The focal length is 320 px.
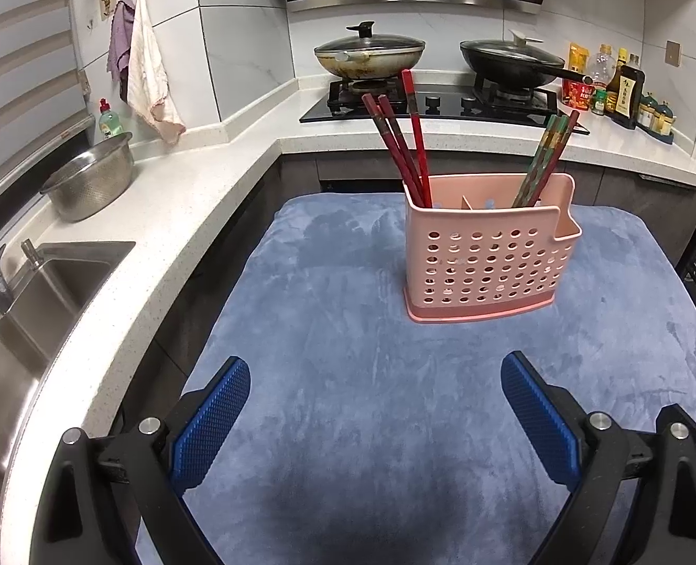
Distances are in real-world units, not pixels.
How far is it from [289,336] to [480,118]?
0.669 metres

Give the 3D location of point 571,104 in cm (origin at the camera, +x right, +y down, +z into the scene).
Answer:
(76.5, -61.0, 79.0)

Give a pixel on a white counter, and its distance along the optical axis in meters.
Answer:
(163,217), 0.470 meters

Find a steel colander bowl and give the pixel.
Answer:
[92, 180]

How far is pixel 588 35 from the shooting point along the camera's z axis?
0.677m

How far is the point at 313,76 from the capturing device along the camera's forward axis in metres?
1.050

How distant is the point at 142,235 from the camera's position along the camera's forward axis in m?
0.439

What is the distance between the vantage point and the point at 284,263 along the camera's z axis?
0.443 meters

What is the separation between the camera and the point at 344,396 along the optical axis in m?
0.300

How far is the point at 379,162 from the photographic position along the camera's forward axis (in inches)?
27.00

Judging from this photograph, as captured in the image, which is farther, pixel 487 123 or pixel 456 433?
pixel 487 123

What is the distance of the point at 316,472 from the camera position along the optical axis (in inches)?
9.81

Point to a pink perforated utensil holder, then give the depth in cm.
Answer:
[488,258], 28.1 cm

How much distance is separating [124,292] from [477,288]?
1.391 feet

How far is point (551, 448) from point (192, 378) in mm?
359

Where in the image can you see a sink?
(16,321)

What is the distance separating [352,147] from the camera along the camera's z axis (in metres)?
0.660

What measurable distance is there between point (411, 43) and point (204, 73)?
21.48 inches

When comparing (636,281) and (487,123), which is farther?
(487,123)

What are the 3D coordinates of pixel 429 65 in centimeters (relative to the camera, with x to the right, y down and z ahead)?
(28.6, -79.1, 95.6)

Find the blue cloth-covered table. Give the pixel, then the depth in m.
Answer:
(351, 384), 0.308 m

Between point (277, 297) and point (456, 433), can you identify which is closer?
point (456, 433)
